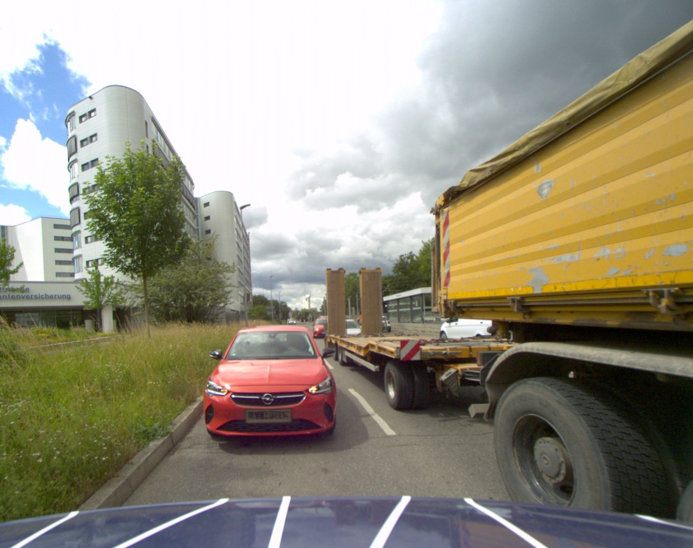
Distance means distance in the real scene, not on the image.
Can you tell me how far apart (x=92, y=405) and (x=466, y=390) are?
17.8ft

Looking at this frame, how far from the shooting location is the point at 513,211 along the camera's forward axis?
2651mm

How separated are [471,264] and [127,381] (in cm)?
575

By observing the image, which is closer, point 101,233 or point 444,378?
point 444,378

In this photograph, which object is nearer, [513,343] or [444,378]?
[513,343]

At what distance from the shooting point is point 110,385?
504 cm

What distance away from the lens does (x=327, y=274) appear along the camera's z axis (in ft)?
47.5

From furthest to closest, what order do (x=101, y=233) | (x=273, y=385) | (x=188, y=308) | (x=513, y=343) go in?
(x=188, y=308) > (x=101, y=233) > (x=273, y=385) > (x=513, y=343)

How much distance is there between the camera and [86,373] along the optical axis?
5.25 metres

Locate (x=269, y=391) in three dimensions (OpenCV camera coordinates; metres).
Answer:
(-0.92, 1.38, 3.94)

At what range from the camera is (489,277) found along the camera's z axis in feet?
9.61

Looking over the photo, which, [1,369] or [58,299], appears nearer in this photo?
[1,369]

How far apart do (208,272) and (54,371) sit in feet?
44.6

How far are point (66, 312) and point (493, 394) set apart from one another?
48746mm

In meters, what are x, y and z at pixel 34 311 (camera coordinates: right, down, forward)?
(-35.46, 4.01, 34.82)

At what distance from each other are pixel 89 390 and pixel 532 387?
5845mm

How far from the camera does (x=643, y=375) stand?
231 centimetres

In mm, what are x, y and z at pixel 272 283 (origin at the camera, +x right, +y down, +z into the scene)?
(-12055, 1583, 55537)

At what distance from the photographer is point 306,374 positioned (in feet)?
15.1

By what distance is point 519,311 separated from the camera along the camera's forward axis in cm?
257

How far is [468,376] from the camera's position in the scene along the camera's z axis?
5.33 m

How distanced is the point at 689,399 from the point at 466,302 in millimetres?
1567

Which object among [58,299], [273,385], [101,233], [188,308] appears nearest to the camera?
[273,385]
